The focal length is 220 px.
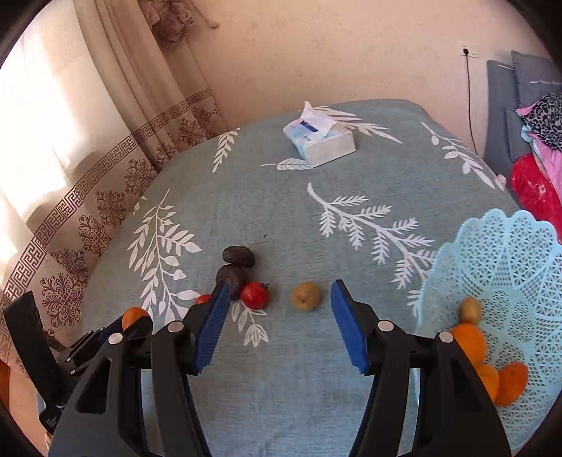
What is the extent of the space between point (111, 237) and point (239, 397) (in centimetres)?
53.8

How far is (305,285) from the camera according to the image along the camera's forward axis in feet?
0.664

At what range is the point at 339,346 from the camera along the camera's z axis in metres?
0.170

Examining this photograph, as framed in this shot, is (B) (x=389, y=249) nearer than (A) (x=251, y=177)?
Yes

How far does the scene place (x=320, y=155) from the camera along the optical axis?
0.343m

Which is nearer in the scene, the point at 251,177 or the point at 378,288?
the point at 378,288

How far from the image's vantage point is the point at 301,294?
197 mm

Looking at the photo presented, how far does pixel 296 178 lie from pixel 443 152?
0.889ft

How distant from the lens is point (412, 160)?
0.291 meters

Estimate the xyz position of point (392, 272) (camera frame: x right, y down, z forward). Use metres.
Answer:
(0.118, 0.043, 0.199)

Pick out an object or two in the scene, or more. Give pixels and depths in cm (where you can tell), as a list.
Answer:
- avocados (239, 256): 24.4 cm
- tomato (255, 295): 21.3 cm
- tissue pack (318, 139): 32.8 cm
- yellow-brown fruit (305, 296): 19.5 cm
- light blue lattice basket (520, 253)

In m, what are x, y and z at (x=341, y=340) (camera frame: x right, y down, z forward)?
(0.058, 0.100, 0.173)

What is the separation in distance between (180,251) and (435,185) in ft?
1.337

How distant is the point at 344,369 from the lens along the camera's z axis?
15.4cm

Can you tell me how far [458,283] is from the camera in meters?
0.145

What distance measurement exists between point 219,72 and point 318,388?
128.6 centimetres

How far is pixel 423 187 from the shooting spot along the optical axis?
0.824 ft

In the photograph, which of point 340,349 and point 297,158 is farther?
point 297,158
